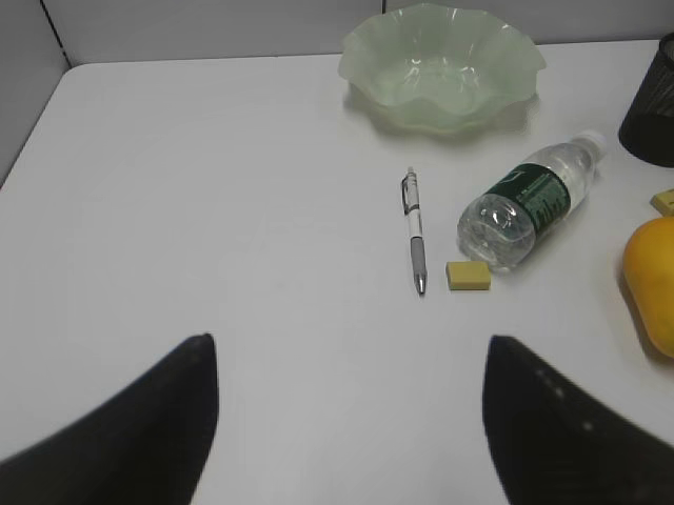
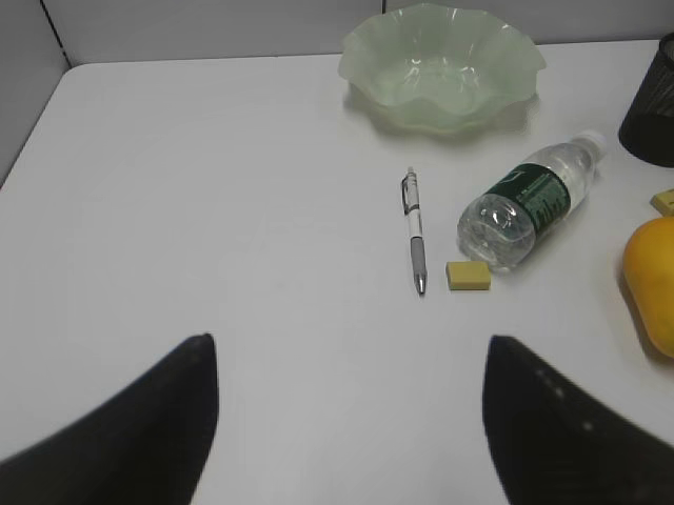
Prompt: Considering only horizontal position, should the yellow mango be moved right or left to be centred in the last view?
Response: left

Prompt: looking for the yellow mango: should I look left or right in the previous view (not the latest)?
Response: right

